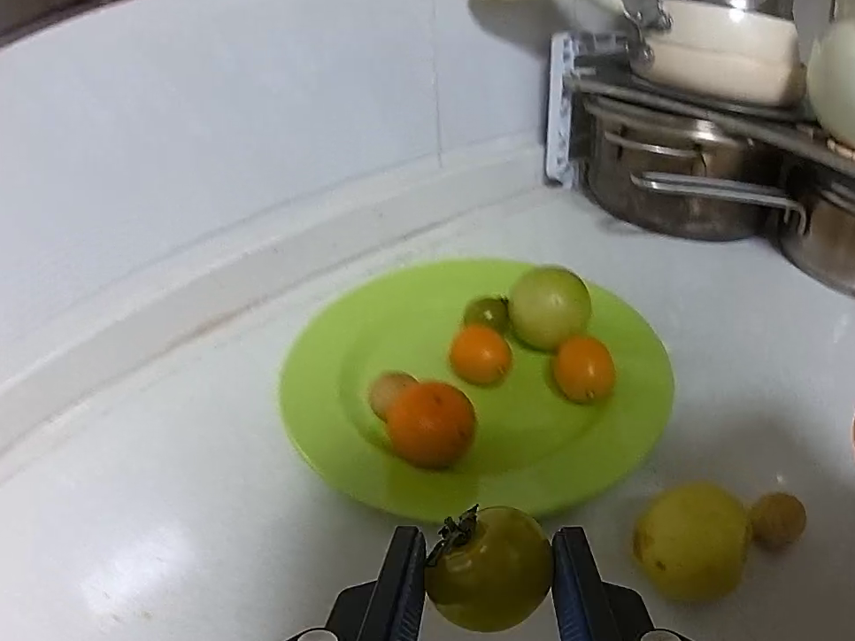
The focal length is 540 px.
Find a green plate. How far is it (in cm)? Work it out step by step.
Pixel: (335, 369)
Endpoints: (278, 403), (674, 375)
Apparent span = sqrt((674 - 278)^2 + (403 - 375)^2) = 397 px
Actual span: about 22.1 cm
Distance from the camera = focal length * actual span / apparent span = 540 * 22.1 / 397 = 30.1 cm
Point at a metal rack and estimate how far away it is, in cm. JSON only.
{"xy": [760, 104], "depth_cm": 37.4}
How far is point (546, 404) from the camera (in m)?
0.300
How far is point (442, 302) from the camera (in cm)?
36.7
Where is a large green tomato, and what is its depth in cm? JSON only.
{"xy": [550, 307], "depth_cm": 30.9}
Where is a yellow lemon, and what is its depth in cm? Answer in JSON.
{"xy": [691, 542], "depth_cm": 19.3}
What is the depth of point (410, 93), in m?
0.400
